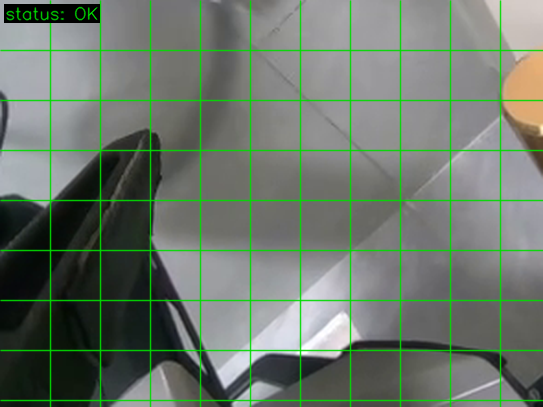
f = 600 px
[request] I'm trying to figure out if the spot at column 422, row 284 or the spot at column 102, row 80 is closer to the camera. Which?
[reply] The spot at column 102, row 80.
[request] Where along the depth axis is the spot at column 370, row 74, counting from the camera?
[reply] 73.6 centimeters.
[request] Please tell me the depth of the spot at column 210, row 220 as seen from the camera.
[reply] 82.2 centimeters.
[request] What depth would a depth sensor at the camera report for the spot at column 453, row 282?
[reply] 84.6 centimeters.
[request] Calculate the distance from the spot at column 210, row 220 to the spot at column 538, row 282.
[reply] 44.1 centimeters.
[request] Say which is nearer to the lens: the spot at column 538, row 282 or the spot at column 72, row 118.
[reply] The spot at column 72, row 118.
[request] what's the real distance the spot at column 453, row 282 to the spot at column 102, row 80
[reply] 53.7 centimeters.
